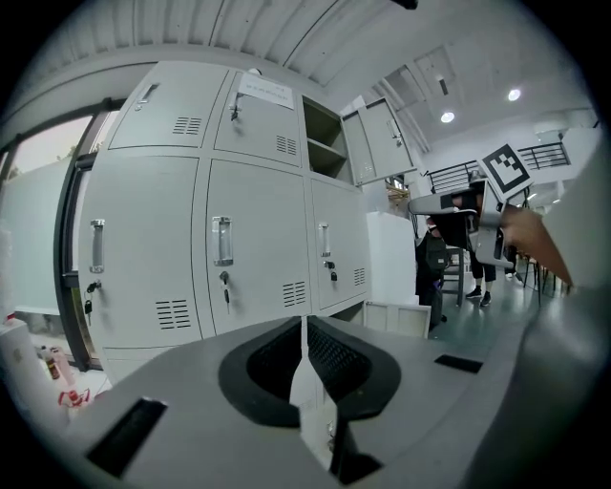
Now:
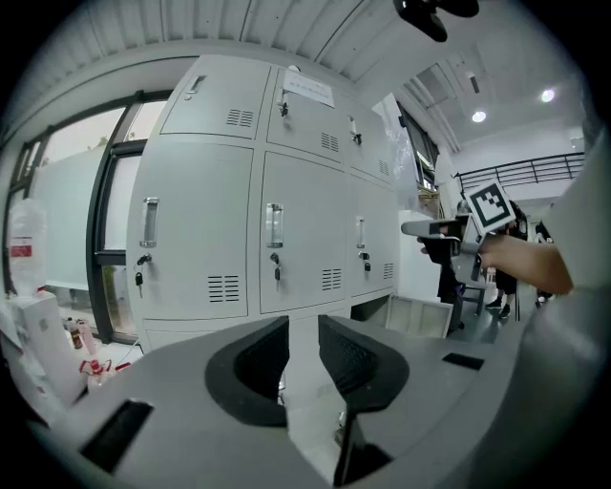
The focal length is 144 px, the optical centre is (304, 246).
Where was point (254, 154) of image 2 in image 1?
[199, 163]
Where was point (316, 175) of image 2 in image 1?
[270, 181]
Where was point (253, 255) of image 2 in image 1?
[200, 275]
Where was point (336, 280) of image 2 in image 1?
[299, 294]
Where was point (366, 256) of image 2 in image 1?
[331, 265]
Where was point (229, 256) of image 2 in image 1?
[175, 279]
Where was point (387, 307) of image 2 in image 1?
[362, 314]
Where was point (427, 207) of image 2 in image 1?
[398, 207]
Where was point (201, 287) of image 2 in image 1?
[151, 313]
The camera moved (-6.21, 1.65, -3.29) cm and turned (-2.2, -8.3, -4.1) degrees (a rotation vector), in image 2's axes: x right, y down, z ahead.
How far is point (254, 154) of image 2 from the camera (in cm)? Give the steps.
Same point in image 1: (199, 163)
Lens distortion: too large to triangulate
Depth by eye ~ 32.4 cm
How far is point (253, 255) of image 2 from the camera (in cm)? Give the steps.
Same point in image 1: (200, 275)
Lens distortion: too large to triangulate
Depth by eye ~ 32.6 cm
